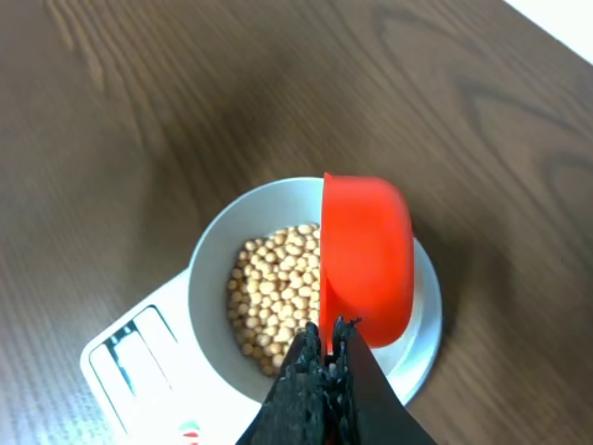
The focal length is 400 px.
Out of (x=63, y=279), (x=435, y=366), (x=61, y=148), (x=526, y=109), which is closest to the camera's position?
(x=435, y=366)

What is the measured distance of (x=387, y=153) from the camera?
321 millimetres

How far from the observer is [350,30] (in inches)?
14.66

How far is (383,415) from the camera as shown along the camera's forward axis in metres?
0.058

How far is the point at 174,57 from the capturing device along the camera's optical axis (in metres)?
0.376

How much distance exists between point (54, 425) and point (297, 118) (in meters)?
0.282

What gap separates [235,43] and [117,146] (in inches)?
5.62

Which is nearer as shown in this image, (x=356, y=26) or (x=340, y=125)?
(x=340, y=125)

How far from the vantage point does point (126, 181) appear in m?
0.331

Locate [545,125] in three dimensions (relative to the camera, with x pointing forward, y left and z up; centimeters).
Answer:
(31.9, -20.6, 8.0)

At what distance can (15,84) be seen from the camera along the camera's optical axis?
0.378 meters

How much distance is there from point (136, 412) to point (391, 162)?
0.250m

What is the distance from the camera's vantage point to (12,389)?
279 millimetres

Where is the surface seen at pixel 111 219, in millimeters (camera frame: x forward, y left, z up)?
(320, 144, 2)

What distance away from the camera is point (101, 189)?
0.330 meters

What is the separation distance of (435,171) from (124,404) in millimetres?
273

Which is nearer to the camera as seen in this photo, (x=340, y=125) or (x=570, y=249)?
(x=570, y=249)

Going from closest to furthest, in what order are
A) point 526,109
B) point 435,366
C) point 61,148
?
point 435,366
point 526,109
point 61,148

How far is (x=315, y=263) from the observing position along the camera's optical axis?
9.27 inches

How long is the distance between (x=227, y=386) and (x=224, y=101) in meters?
0.247

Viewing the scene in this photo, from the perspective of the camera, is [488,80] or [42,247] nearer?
[42,247]

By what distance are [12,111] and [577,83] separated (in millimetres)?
497

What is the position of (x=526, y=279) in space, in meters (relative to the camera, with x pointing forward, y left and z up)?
(0.275, -0.164, -0.041)
